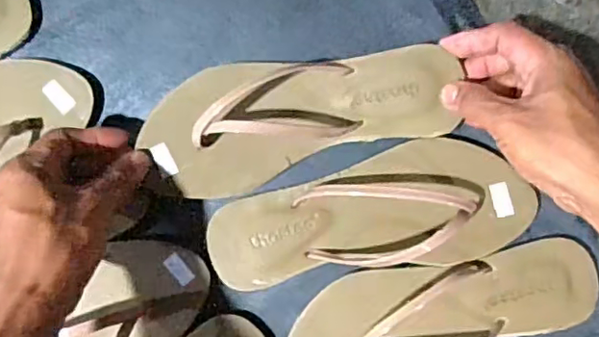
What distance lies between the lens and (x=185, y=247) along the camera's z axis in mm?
444

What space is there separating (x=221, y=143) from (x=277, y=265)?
0.099 m

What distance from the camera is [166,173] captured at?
0.431m

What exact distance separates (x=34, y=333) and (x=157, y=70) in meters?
0.213

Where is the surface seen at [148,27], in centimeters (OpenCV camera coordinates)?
(-11.6, -10.8, 44.8)

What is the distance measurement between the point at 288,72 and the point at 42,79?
18.4 cm

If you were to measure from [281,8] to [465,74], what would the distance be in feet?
0.482

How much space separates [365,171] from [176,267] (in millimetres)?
159

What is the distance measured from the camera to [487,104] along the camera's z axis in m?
0.377

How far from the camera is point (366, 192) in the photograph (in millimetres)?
429

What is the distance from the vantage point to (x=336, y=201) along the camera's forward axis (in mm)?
430

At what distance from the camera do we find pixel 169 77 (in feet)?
1.471

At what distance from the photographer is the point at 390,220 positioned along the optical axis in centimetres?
42.3

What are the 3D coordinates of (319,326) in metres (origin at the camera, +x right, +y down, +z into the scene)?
(0.015, 0.119, 0.444)

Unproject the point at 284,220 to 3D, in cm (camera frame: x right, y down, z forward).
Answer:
(-1.1, 3.8, 43.6)

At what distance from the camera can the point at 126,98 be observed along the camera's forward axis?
0.448 meters

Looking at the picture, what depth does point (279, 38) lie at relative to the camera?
0.446 meters

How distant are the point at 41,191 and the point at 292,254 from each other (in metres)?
0.178
